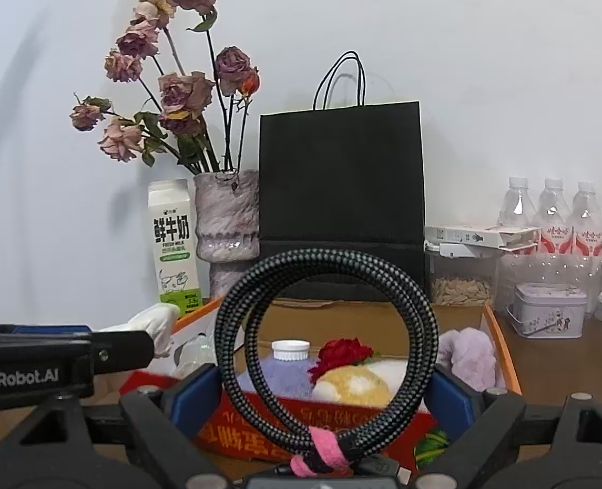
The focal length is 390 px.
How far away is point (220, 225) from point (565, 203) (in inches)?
22.25

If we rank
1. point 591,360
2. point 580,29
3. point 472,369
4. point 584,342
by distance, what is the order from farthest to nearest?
point 580,29 > point 584,342 > point 591,360 > point 472,369

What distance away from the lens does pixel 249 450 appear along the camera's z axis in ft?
0.886

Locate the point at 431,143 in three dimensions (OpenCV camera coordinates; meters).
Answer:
(0.216, -0.172, 0.615)

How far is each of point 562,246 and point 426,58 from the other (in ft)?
1.256

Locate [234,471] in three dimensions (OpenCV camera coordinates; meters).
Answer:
(-0.053, 0.172, 0.261)

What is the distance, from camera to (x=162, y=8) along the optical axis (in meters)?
0.517

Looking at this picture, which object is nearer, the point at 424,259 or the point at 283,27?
the point at 424,259

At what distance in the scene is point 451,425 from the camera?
9.5cm

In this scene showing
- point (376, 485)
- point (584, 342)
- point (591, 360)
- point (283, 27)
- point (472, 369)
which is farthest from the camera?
point (283, 27)

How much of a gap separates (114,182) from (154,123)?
292mm

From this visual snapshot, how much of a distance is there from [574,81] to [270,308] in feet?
2.047

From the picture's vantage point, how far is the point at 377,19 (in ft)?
1.995

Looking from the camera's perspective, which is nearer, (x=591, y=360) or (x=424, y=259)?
(x=591, y=360)

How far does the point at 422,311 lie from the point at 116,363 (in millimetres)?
118

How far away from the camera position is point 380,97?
63.2cm

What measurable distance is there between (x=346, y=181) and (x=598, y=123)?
457 mm

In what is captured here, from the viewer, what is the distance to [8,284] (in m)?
1.110

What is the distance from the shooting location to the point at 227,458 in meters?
0.278

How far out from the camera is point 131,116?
817 millimetres

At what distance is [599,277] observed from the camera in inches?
19.67

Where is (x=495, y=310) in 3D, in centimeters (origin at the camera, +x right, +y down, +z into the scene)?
(30.6, 10.0, 55.6)

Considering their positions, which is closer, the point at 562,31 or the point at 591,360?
the point at 591,360
